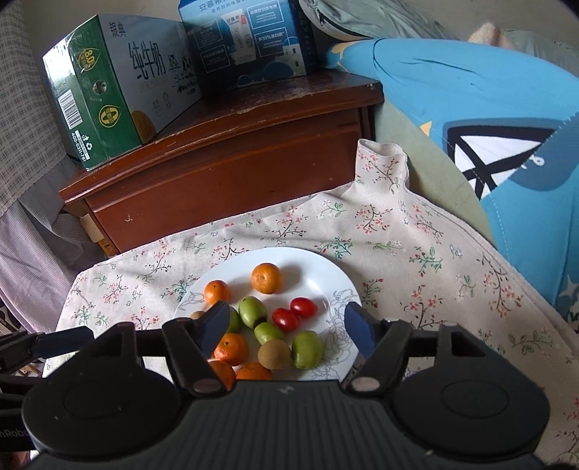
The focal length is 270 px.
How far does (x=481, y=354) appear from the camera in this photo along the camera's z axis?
62 millimetres

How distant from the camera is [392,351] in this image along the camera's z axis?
71 millimetres

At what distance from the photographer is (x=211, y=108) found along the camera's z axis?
0.360 metres

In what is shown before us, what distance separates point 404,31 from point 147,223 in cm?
51.1

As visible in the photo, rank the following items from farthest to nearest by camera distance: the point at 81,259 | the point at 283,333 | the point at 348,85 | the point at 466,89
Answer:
the point at 81,259, the point at 348,85, the point at 283,333, the point at 466,89

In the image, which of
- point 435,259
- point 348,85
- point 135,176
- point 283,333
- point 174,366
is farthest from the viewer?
point 135,176

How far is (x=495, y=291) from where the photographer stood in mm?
167

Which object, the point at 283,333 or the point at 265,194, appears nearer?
the point at 283,333

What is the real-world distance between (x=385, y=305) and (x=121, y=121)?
1.220 feet

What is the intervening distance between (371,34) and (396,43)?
125mm

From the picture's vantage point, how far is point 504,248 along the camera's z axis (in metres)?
0.148

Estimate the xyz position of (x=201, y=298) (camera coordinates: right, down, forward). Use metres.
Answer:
(-0.098, 0.064, 0.300)

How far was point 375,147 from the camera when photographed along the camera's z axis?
0.973 feet

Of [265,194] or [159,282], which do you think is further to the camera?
[265,194]

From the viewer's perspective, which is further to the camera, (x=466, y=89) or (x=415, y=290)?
(x=415, y=290)

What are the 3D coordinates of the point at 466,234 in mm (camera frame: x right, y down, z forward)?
(150, -7, 187)

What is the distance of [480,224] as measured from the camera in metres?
0.176

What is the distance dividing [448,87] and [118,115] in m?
0.353

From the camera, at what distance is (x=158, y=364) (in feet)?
0.785

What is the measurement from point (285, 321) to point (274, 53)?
460mm

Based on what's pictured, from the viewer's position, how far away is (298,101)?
28.7 centimetres

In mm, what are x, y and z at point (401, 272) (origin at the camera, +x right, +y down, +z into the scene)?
(127, 31, 276)

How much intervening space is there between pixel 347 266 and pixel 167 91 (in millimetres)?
385
